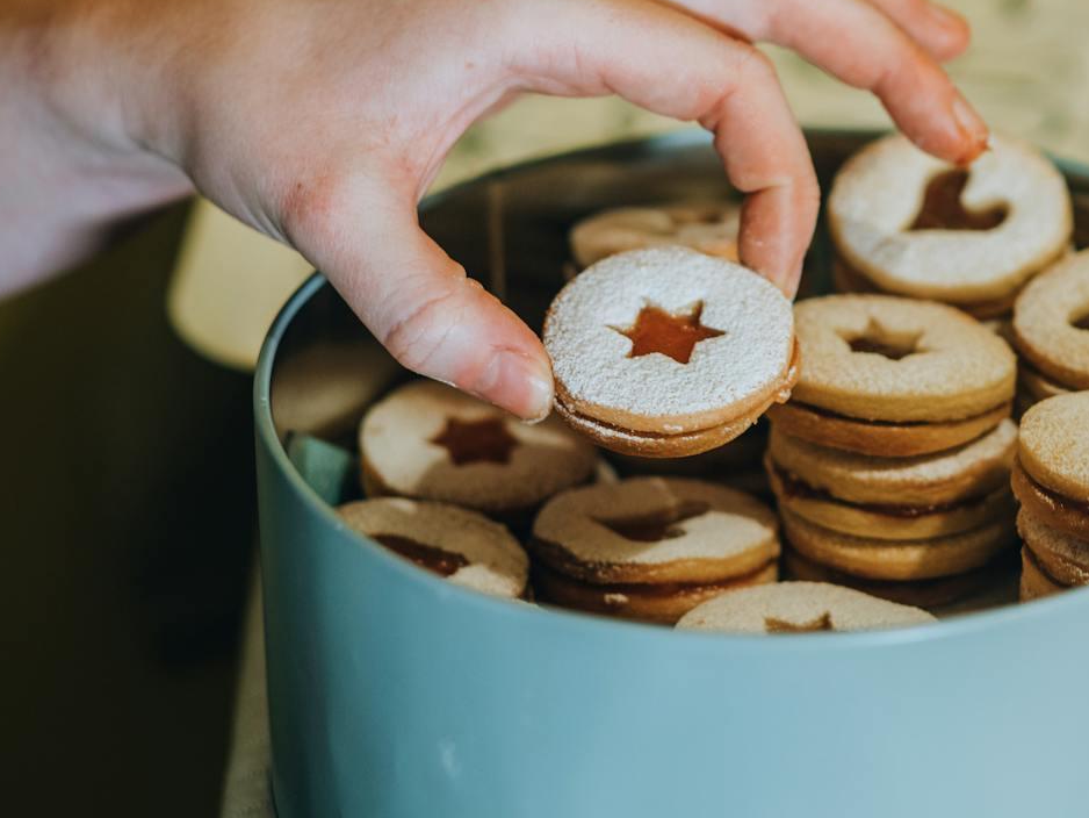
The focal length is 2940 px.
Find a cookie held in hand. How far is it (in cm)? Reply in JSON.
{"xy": [668, 351], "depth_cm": 56.0}
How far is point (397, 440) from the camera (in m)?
0.597
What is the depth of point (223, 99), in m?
0.576
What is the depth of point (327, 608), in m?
0.517
